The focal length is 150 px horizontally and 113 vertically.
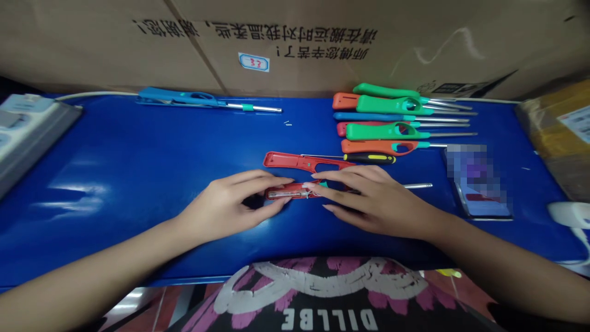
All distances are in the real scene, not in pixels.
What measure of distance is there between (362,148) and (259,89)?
23.9 cm

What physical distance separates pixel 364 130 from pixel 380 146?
4.9 cm

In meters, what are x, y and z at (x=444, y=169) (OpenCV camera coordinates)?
(0.266, 0.008, 0.273)

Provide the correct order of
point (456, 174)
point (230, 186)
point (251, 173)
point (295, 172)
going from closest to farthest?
point (230, 186), point (251, 173), point (295, 172), point (456, 174)

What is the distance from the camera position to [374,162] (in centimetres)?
24.3

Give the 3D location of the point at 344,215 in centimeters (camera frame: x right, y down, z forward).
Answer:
(5.8, 8.4, 19.1)

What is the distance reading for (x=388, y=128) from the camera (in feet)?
0.822

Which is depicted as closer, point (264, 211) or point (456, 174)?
point (264, 211)

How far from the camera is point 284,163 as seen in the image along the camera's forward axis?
0.816 ft

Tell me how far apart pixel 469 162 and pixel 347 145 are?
23.3cm

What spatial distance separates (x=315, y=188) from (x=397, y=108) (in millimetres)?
252

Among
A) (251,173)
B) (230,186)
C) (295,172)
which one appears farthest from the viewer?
(295,172)

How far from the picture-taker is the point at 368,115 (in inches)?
10.65

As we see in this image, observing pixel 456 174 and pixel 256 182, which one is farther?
pixel 456 174

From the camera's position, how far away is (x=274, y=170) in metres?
0.246

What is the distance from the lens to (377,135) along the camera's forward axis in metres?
0.250

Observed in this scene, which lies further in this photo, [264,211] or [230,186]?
[264,211]

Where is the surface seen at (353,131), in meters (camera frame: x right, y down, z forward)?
(0.089, -0.075, 0.244)

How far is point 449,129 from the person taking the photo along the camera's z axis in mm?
288

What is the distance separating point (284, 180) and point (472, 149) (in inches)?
13.75

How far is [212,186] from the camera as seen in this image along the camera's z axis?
0.534 feet

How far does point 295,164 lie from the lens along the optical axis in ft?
0.813

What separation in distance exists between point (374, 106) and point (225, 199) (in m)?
0.302
